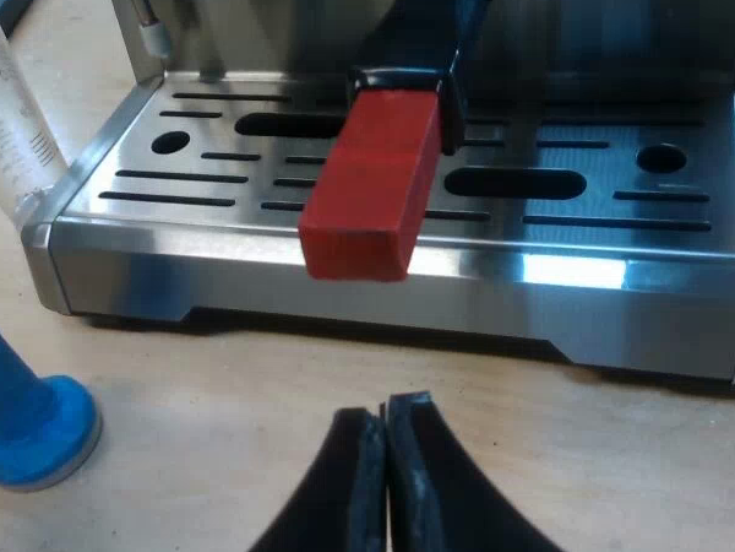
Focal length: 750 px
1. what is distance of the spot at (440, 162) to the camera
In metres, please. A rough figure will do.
around 0.32 m
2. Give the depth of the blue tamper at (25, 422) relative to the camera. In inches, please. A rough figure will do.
around 12 in
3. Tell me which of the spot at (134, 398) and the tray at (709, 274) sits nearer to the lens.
the tray at (709, 274)
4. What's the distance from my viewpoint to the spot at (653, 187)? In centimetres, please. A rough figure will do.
around 29 cm
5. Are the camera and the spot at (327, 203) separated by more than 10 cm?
yes
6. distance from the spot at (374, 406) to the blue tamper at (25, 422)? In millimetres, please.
around 137 mm
